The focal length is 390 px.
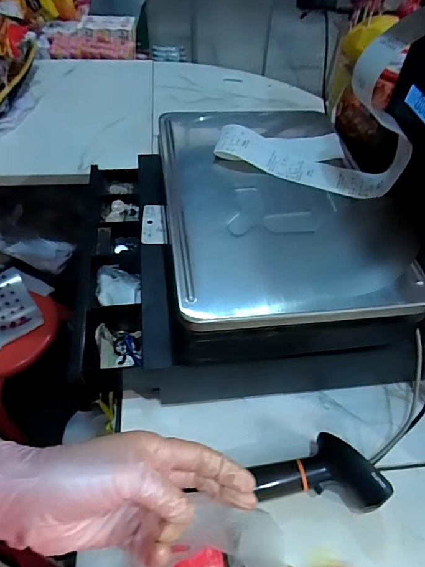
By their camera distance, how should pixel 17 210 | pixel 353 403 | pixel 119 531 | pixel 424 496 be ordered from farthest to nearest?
pixel 17 210 > pixel 353 403 > pixel 424 496 > pixel 119 531

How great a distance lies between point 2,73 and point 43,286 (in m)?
0.501

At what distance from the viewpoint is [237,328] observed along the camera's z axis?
375mm

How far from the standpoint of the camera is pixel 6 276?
3.506 ft

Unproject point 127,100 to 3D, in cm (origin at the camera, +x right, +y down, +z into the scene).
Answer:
(-21.7, -46.8, 104.1)

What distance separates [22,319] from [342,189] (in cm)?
86.6

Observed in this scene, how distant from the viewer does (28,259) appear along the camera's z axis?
1069 mm

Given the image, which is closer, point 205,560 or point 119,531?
point 119,531

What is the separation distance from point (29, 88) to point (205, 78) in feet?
1.467

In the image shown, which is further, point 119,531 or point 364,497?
point 364,497

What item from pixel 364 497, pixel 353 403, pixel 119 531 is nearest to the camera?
pixel 119 531

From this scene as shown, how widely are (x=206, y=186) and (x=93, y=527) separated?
0.398m

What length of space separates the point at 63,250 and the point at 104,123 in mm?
354

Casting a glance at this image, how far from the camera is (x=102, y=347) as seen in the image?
486mm

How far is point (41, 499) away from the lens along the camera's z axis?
20.5cm

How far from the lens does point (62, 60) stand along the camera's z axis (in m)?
1.128

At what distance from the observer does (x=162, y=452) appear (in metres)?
0.254

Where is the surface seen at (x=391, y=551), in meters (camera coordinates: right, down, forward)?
(0.193, 0.288, 0.404)

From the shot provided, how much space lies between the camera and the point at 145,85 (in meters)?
1.082

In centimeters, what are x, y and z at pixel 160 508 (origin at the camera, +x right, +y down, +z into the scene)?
(-3.0, 13.2, 22.1)

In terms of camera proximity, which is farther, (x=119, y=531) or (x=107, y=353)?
(x=107, y=353)

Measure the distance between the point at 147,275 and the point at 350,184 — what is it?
284 mm

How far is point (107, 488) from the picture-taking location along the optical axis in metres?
0.212
